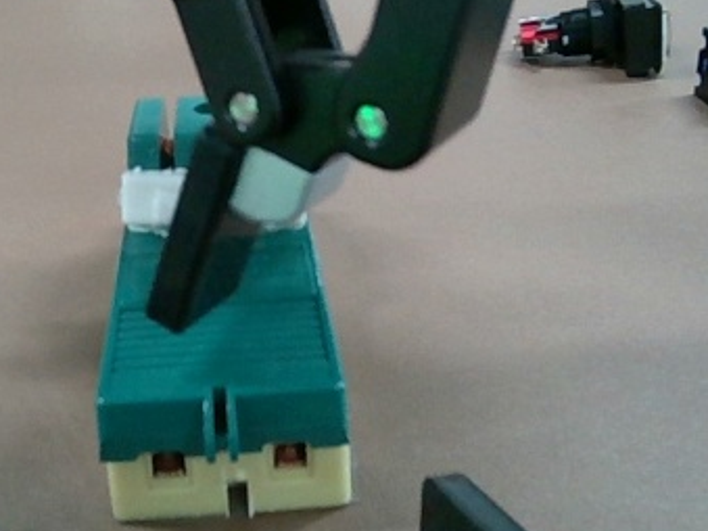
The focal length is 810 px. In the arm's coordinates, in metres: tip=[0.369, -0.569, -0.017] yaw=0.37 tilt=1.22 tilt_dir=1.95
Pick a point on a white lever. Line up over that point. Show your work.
White lever: pixel (153, 199)
Going straight down, the gripper lands at: (200, 493)
Offset right in the image ≈ -0.007 m
Offset up in the image ≈ 0.024 m
Image right, in the arm's axes = (cos(yaw), sin(yaw)) = (cos(0.37), sin(0.37)) = (0.932, 0.362)
Image up, in the arm's axes = (-sin(yaw), cos(yaw)) = (-0.362, 0.932)
Move = offset right × image right + offset up × image up = -0.007 × (0.932, 0.362) + 0.024 × (-0.362, 0.932) = (-0.015, 0.020) m
Goal = tip + move = (0.369, -0.569) + (-0.015, 0.020) = (0.354, -0.549) m
Distance to move = √((-0.015)² + 0.020²) = 0.025 m
Already lined up (within 0.02 m)? 0.025 ≥ 0.02, so no
